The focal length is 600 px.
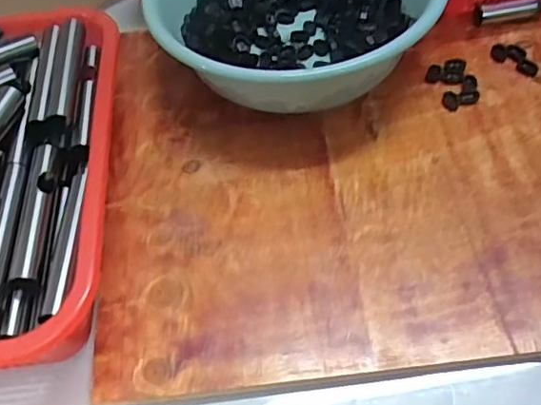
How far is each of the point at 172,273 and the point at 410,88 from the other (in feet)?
1.030

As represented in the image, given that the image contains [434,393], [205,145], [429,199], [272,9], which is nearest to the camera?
[434,393]

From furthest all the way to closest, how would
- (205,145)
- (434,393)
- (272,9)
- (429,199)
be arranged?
(272,9), (205,145), (429,199), (434,393)

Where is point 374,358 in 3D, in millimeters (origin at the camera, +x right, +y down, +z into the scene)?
(80, 121, 468)

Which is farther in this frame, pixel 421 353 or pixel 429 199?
pixel 429 199

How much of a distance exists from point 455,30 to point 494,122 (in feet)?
0.450

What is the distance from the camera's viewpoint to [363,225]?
1.739 ft

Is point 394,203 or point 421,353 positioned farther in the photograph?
point 394,203

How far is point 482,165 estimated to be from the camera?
1.857 feet

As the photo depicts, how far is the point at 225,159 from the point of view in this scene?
1.924ft

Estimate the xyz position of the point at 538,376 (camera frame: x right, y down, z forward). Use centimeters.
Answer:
(19.9, 12.9, 45.5)

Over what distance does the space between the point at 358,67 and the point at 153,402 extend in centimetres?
32.6

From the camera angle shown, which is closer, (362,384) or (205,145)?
(362,384)

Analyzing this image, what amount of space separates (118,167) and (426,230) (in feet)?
0.963

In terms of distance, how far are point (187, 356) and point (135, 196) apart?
0.569 ft

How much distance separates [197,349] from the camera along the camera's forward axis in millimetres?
476

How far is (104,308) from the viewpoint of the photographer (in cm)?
49.9

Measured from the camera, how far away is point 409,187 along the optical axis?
552 mm

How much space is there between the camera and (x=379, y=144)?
1.911 feet

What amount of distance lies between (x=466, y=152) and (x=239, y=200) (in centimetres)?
22.2

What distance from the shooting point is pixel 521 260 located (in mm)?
508

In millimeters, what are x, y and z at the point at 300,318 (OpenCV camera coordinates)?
(24, 95, 491)

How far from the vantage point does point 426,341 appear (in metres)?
0.471
